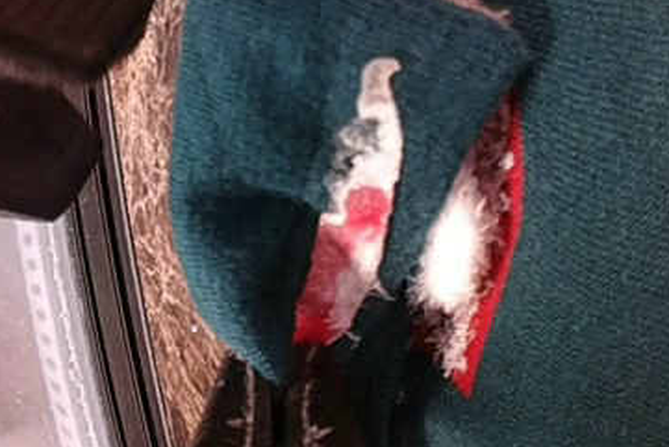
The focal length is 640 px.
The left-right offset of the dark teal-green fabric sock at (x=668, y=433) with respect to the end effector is 4 centimeters right.
